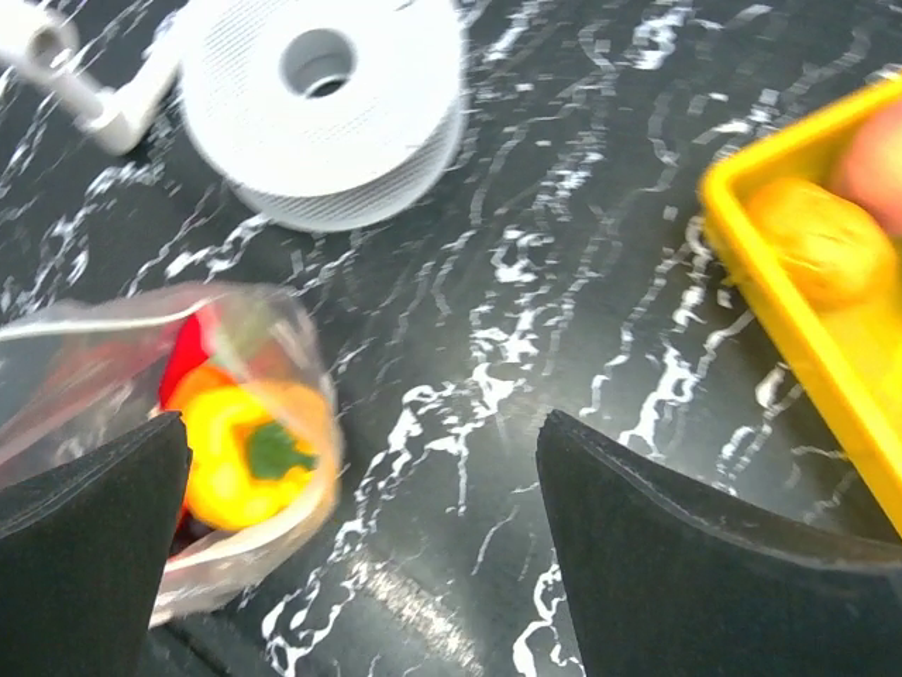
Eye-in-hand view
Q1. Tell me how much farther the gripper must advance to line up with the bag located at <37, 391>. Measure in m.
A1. 0.071 metres from the fingertips.

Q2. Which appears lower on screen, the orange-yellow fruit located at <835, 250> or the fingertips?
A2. In the picture, the fingertips appear lower than the orange-yellow fruit located at <835, 250>.

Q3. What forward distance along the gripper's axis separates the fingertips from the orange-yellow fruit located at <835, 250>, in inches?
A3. That'd be 7.0 inches.

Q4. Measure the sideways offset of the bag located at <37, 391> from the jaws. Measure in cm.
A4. That's 13.8 centimetres left.

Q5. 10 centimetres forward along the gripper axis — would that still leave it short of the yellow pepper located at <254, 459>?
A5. Nope

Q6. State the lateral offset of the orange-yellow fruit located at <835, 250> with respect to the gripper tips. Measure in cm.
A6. Approximately 27.0 centimetres right.

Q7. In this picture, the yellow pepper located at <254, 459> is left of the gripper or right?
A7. left

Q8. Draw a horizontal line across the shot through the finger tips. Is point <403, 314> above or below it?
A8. Point <403, 314> appears above the finger tips in the shot.

